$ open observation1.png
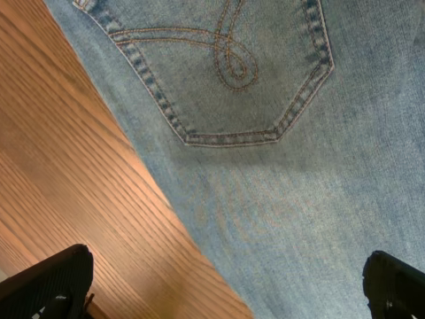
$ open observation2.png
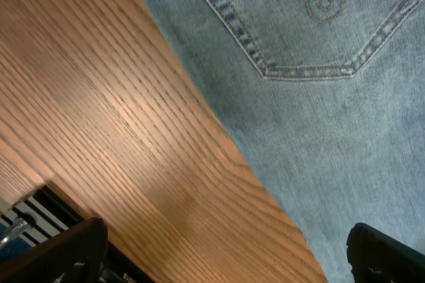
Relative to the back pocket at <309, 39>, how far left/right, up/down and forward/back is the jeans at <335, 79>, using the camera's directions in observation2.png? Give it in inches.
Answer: Right 0.9 inches, down 1.1 inches, forward 0.5 inches
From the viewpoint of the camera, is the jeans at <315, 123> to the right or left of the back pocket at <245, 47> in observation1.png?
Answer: Right
